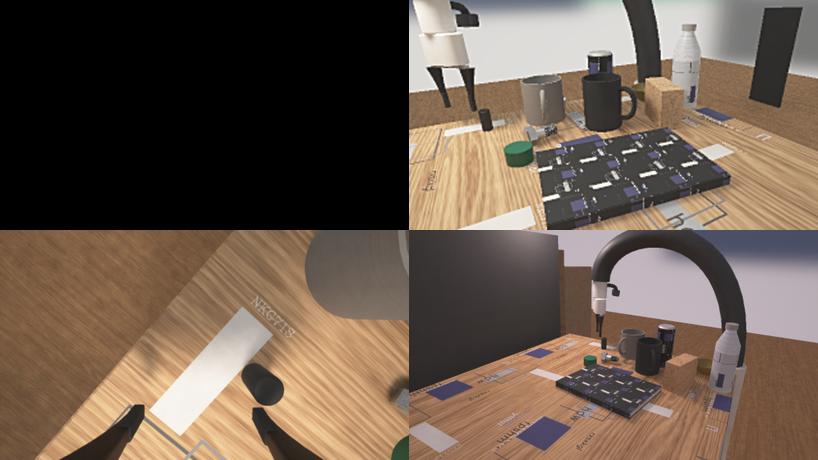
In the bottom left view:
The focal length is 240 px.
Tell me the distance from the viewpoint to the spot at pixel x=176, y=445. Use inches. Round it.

It's roughly 8in from the lens.

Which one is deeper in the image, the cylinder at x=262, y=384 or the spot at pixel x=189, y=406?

The more distant is the spot at pixel x=189, y=406.

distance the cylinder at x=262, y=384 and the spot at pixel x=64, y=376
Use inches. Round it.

roughly 44in

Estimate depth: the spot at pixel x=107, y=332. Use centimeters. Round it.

Looks like 105cm.

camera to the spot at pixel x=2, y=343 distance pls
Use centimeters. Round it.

It's roughly 104cm from the lens.

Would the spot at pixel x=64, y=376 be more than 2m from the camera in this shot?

no

